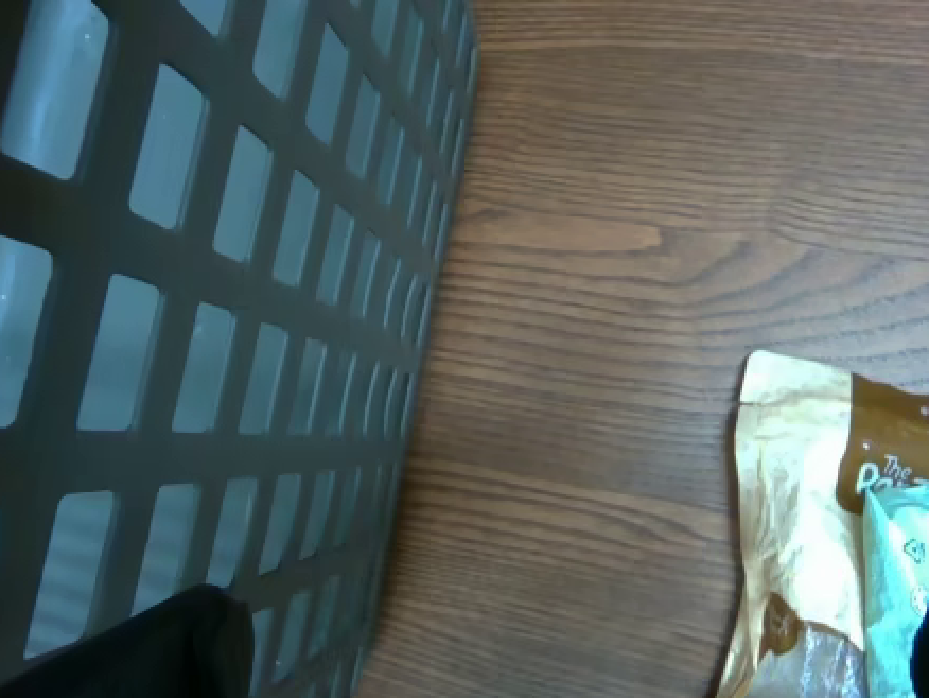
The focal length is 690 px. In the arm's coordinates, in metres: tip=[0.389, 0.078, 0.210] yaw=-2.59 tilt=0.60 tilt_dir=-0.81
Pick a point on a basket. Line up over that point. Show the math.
Basket: at (164, 319)
Going straight down, the gripper lands at: (633, 520)
Offset right in the picture ≈ -0.074 m
Offset up in the picture ≈ 0.048 m
Picture right, in the arm's axes = (cos(yaw), sin(yaw)) = (cos(-2.59), sin(-2.59)) = (-0.852, -0.524)
Picture up, in the arm's axes = (-sin(yaw), cos(yaw)) = (0.524, -0.852)
Move = offset right × picture right + offset up × picture up = -0.074 × (-0.852, -0.524) + 0.048 × (0.524, -0.852) = (0.088, -0.002) m
Target = tip + move = (0.389, 0.078) + (0.088, -0.002) = (0.477, 0.076) m
Length of the move = √(0.088² + (-0.002)²) = 0.088 m
Lined up already (within 0.02 m)? 0.088 ≥ 0.02, so no
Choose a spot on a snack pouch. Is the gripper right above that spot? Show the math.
Snack pouch: at (908, 550)
Going straight down, the gripper lands at: (633, 520)
Offset right in the picture ≈ 0.098 m
Offset up in the picture ≈ -0.005 m
Picture right, in the arm's axes = (cos(yaw), sin(yaw)) = (cos(-2.59), sin(-2.59)) = (-0.852, -0.524)
Picture up, in the arm's axes = (-sin(yaw), cos(yaw)) = (0.524, -0.852)
Move = offset right × picture right + offset up × picture up = 0.098 × (-0.852, -0.524) + (-0.005) × (0.524, -0.852) = (-0.086, -0.047) m
Target = tip + move = (0.389, 0.078) + (-0.086, -0.047) = (0.303, 0.031) m
Length of the move = √((-0.086)² + (-0.047)²) = 0.098 m
Lined up (within 0.02 m)? 0.098 ≥ 0.02, so no
